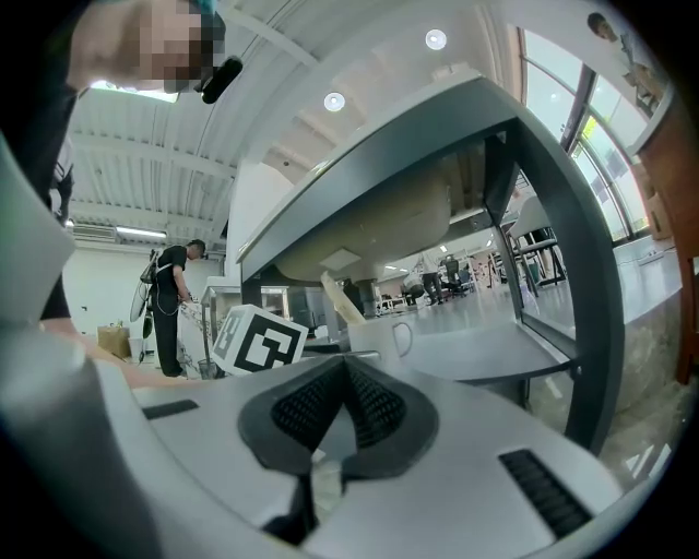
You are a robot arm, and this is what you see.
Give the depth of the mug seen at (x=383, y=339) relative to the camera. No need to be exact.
approx. 26 cm
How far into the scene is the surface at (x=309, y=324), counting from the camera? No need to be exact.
approx. 142 cm
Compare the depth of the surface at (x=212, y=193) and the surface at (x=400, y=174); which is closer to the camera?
the surface at (x=400, y=174)
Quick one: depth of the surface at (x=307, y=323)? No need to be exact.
approx. 142 cm
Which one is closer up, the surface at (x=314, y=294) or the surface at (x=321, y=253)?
the surface at (x=321, y=253)
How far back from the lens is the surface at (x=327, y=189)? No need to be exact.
approx. 22 cm
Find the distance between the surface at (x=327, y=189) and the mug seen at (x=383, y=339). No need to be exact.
approx. 25 cm
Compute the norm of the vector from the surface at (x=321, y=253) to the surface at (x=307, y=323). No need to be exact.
approx. 122 cm
